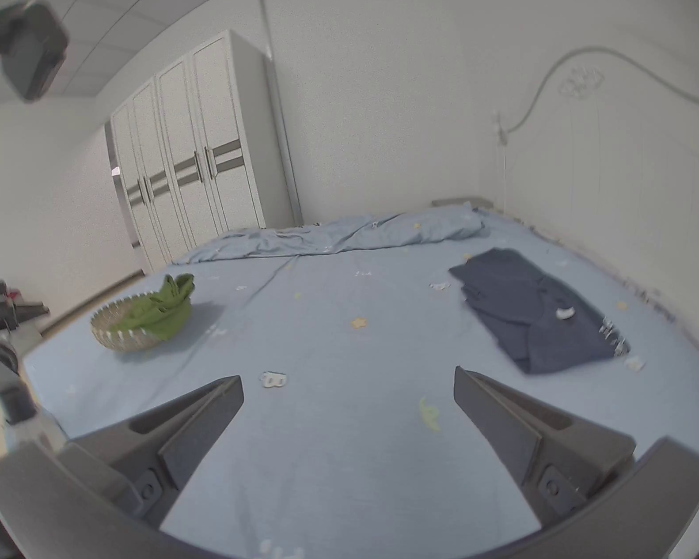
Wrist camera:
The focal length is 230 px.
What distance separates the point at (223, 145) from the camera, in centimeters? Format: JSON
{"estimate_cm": 131.5}
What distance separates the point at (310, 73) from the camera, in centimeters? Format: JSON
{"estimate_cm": 143.2}
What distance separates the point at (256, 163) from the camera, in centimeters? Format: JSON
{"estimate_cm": 141.8}
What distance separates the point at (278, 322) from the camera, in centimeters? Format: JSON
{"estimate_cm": 50.7}
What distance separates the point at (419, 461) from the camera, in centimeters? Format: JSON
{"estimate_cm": 21.3}
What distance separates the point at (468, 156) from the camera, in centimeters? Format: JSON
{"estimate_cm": 156.7}
